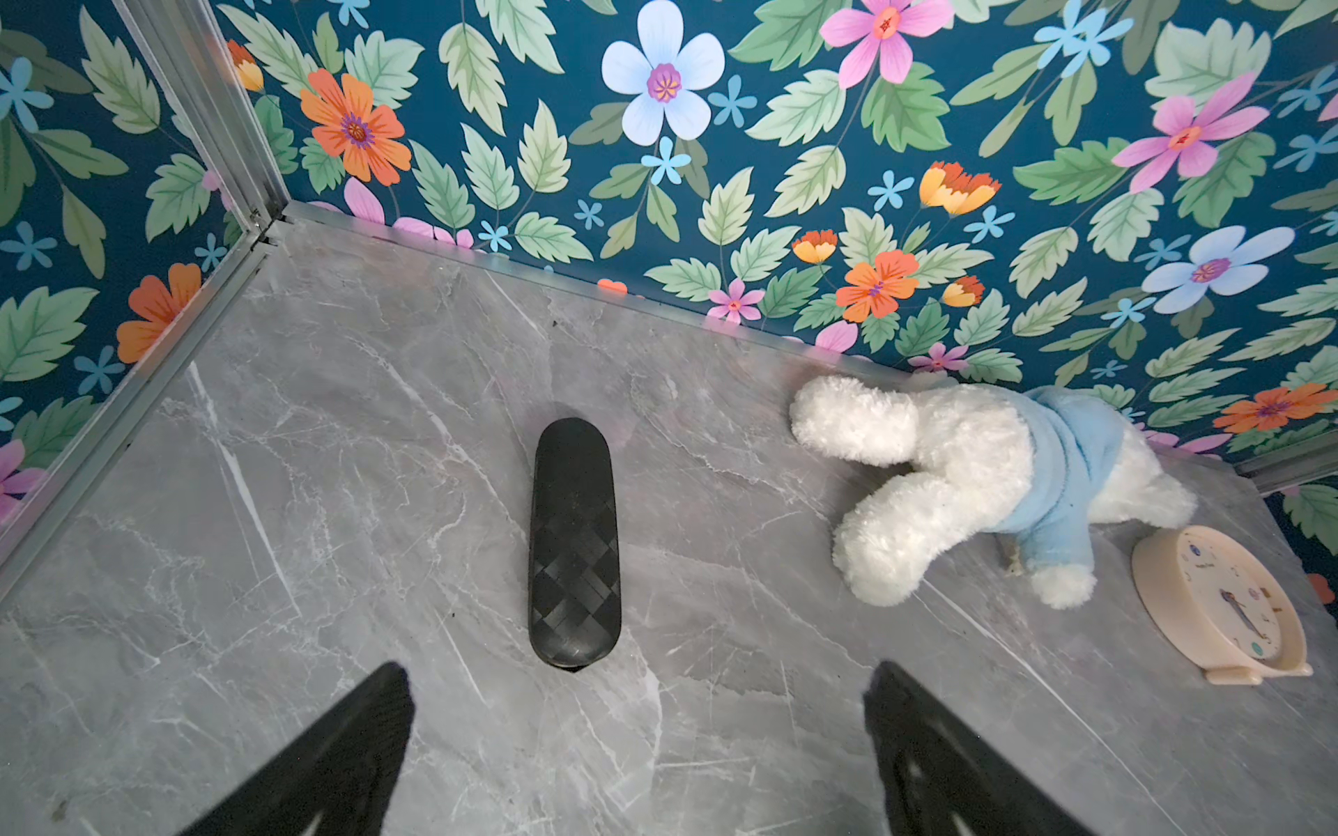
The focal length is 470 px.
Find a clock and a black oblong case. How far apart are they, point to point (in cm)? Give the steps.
Clock: at (1201, 584), depth ≈ 43.4 cm
Black oblong case: at (573, 520), depth ≈ 32.2 cm
Offset in the image plane ≈ 57.1 cm
Depth offset = 43.4 − 32.2 = 11.2 cm
Distance = √(offset in the image plane² + depth offset²) = √(57.1² + 11.2²) = 58.2 cm
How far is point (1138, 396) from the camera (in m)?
0.533
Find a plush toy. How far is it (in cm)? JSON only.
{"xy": [1033, 465], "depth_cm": 35.6}
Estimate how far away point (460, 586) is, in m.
0.318
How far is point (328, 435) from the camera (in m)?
0.346
